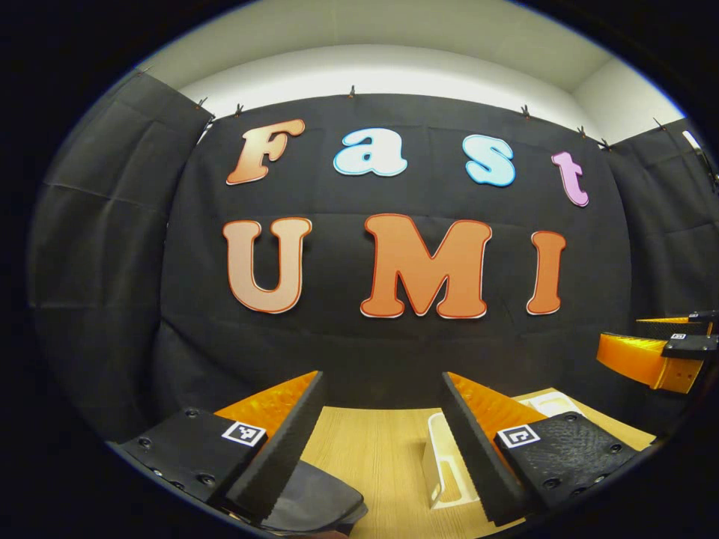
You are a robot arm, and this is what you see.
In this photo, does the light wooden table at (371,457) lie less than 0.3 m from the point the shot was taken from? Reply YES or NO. NO
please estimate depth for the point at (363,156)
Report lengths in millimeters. Roughly 724 mm.
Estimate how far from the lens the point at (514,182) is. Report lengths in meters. About 0.662 m from the camera.
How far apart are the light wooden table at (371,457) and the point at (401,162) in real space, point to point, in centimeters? It comes to 99.5 cm.
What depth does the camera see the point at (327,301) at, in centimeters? The point at (327,301) sits about 69.7 cm away.
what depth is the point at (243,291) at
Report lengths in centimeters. 73.3 cm.
